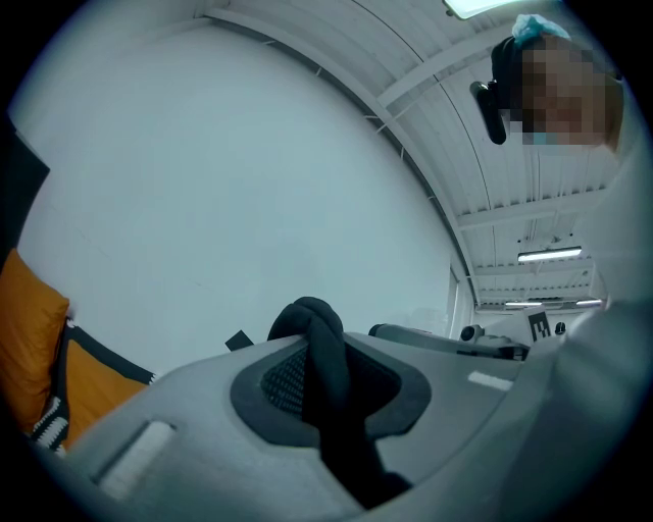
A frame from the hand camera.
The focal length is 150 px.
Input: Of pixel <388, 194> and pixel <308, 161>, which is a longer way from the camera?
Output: Pixel <388, 194>.
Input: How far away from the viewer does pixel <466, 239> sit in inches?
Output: 83.4 inches.
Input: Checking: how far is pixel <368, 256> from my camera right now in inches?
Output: 35.2 inches.
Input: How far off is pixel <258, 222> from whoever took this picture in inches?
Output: 22.1 inches.
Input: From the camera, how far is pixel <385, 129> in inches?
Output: 46.1 inches.
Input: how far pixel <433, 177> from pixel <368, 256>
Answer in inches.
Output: 53.2 inches.
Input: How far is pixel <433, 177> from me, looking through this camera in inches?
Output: 53.8 inches.
